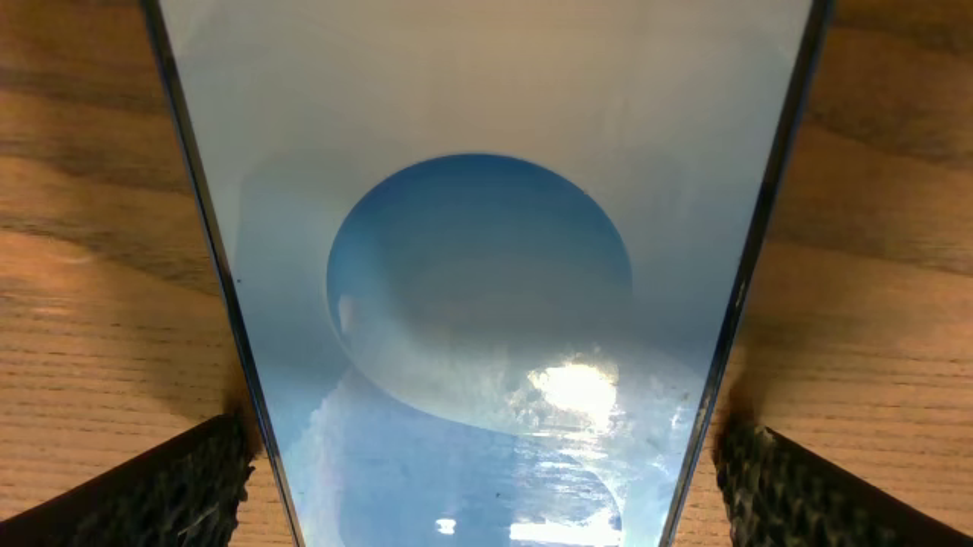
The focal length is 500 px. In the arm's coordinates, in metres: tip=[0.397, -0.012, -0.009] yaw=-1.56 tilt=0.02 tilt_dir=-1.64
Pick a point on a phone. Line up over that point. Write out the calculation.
Phone: pixel (484, 167)
Where the gripper would land: (485, 448)
Gap right in the picture ≈ 0.000 m
Gap up in the picture ≈ 0.055 m
Picture right, in the arm's axes = (cos(yaw), sin(yaw)) = (cos(-1.56), sin(-1.56)) = (0.011, -1.000)
Picture up, in the arm's axes = (-sin(yaw), cos(yaw)) = (1.000, 0.011)
Move = gap right × picture right + gap up × picture up = 0.000 × (0.011, -1.000) + 0.055 × (1.000, 0.011) = (0.055, 0.001) m
Goal = tip + move = (0.397, -0.012) + (0.055, 0.001) = (0.452, -0.011) m
Length of the move = √(0.055² + 0.001²) = 0.055 m
Lined up to begin with (within 0.02 m)? 0.055 ≥ 0.02, so no
